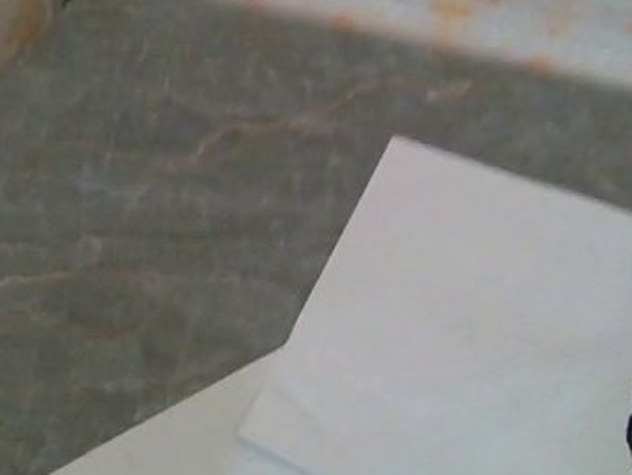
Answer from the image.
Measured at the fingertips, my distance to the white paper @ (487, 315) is 27.7 cm.
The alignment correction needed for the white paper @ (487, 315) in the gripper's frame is 10.4 cm to the right and 15.3 cm down.
